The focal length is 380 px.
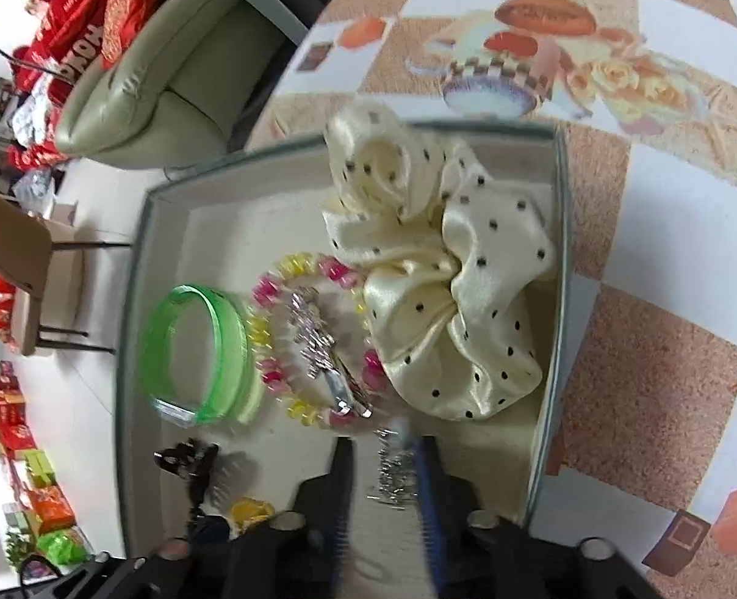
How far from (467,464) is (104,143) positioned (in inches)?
48.05

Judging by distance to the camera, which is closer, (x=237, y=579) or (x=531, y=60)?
(x=237, y=579)

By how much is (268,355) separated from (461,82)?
15.3 cm

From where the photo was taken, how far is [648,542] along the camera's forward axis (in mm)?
85

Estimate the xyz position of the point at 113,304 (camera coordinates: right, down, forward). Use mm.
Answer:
(-1102, -21, 1358)

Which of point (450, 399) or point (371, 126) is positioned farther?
point (450, 399)

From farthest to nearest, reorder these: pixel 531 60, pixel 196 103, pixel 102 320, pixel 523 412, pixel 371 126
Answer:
1. pixel 102 320
2. pixel 196 103
3. pixel 531 60
4. pixel 523 412
5. pixel 371 126

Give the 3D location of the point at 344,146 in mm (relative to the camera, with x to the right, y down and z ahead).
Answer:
(-6, -39, 90)

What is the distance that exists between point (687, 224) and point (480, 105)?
0.323ft

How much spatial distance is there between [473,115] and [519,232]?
85mm

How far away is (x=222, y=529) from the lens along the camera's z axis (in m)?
0.144

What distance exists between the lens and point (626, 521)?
0.092m

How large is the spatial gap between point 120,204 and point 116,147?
0.732m

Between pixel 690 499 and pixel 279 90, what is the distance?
0.945 feet

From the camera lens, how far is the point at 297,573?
61 mm

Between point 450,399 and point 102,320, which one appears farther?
point 102,320

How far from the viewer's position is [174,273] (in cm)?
21.0

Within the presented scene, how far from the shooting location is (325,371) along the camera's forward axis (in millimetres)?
142

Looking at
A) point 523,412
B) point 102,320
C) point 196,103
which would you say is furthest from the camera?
point 102,320

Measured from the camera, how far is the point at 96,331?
1.421m

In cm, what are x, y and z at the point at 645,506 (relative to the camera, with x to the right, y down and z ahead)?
(9.8, 6.8, 9.0)

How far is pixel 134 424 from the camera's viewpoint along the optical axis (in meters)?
0.183

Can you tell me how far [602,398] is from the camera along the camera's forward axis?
10.6 centimetres
